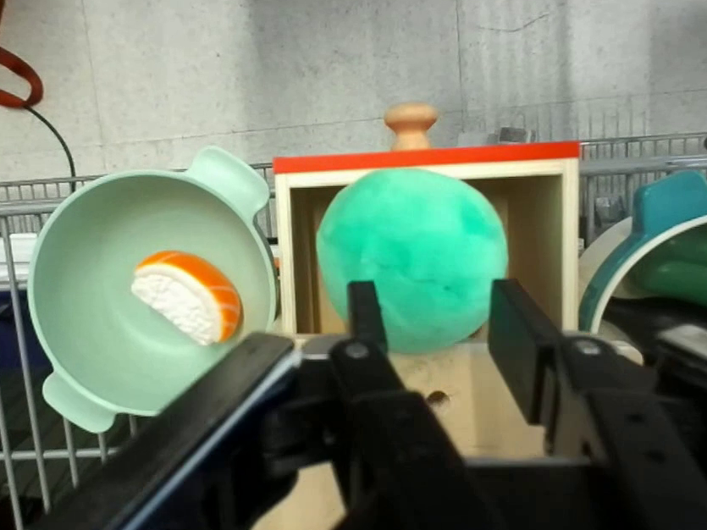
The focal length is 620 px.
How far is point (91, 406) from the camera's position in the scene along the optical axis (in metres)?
0.299

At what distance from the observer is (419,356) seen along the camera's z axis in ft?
0.751

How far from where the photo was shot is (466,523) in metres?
0.073

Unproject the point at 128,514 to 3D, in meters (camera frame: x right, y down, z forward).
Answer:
(-0.031, 0.034, 0.083)

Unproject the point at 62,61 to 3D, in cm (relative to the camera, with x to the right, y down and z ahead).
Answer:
(-48.0, -33.6, 100.4)

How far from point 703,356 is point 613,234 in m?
0.189

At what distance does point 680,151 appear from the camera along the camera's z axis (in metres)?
0.939

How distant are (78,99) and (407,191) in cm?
97.4

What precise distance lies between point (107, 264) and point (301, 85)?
74.0 centimetres

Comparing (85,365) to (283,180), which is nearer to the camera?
(283,180)

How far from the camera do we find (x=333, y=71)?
994mm

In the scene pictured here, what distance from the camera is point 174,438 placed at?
0.101m

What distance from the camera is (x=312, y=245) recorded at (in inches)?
10.09

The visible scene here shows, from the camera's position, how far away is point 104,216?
0.303 meters

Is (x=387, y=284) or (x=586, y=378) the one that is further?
(x=387, y=284)

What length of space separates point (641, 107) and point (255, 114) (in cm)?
61.2

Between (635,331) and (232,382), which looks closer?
(232,382)
